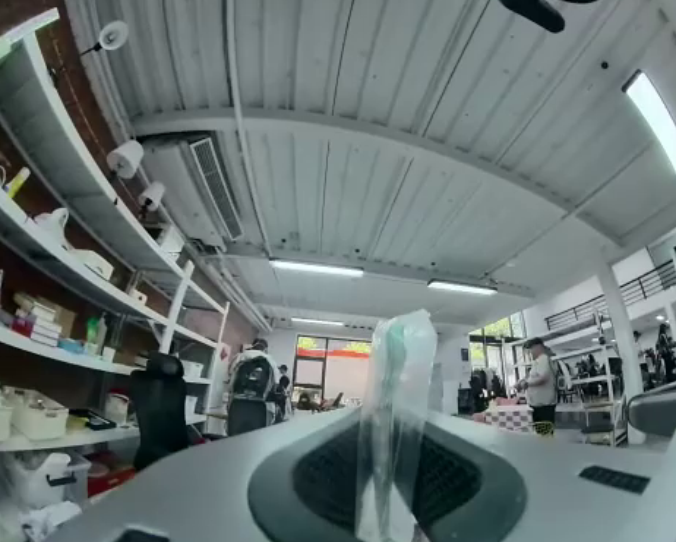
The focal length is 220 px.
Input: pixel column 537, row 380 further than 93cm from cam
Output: yes
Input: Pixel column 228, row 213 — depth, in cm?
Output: 234.0cm
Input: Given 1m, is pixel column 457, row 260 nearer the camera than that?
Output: no
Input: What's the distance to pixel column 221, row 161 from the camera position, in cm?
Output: 204.9cm
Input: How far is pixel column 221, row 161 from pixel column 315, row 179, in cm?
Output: 95.0cm
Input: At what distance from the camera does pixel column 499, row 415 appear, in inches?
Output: 73.6in
